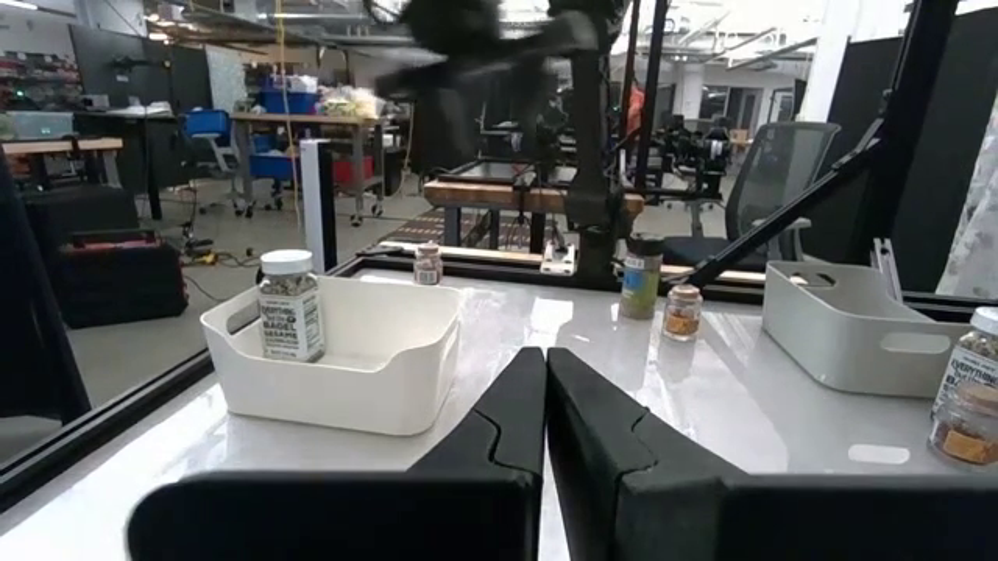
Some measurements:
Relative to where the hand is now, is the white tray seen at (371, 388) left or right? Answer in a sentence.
In this image, the white tray seen at (371, 388) sits on the gripper's left.
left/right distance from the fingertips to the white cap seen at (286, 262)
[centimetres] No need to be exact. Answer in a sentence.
To line the gripper up with the white cap seen at (286, 262), it needs to move 18 centimetres left.
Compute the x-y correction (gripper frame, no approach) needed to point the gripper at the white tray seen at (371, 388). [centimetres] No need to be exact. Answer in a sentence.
To center the white tray seen at (371, 388) on the tool axis, the gripper moves 11 centimetres left and 14 centimetres down.
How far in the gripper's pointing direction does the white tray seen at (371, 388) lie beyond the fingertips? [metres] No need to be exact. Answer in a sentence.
The forward distance from the fingertips along the gripper's pointing direction to the white tray seen at (371, 388) is 0.22 metres.
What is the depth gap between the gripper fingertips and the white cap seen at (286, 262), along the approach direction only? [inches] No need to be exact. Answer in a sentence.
The axial distance from the jaws to the white cap seen at (286, 262) is 11 inches.
